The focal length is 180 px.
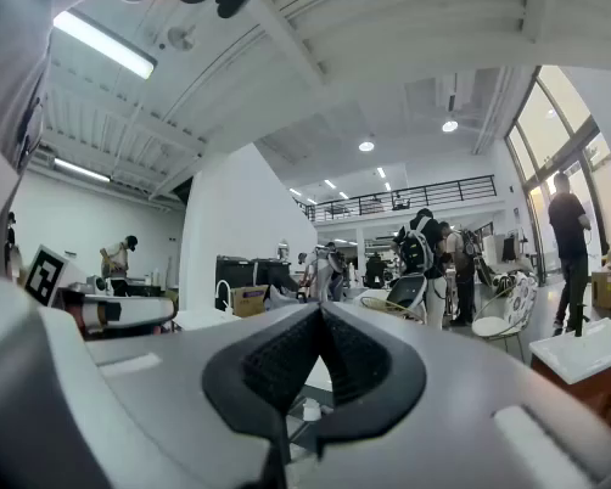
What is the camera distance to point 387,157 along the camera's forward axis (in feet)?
20.357

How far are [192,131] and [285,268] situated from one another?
2550 mm

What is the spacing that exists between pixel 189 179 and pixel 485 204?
25.937 feet

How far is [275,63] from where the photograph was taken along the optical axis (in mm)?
1082

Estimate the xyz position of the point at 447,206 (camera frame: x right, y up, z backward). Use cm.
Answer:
(465.4, 112.1, -491.7)

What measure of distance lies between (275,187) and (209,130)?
7.534 ft

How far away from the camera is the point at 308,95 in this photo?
128.8cm

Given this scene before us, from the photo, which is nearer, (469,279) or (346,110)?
(469,279)

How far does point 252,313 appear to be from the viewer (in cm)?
233.3

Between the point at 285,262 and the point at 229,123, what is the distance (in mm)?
2331

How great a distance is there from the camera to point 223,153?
2113mm

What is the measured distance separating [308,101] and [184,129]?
1762 mm

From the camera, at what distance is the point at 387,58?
850mm

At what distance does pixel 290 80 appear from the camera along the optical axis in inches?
49.52

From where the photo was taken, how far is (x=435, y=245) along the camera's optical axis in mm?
1437

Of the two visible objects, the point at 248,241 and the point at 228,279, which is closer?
the point at 228,279

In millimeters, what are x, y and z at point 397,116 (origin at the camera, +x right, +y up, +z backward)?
(2969, 4111, -4581)

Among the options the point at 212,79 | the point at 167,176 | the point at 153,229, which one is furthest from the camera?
the point at 153,229

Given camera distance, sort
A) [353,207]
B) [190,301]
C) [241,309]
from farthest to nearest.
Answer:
[353,207], [241,309], [190,301]

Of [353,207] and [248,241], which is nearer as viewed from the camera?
[248,241]

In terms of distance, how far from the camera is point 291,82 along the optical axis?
1257mm

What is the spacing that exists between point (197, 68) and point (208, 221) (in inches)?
62.76

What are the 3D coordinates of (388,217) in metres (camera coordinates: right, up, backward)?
(3.051, 0.948, -6.230)
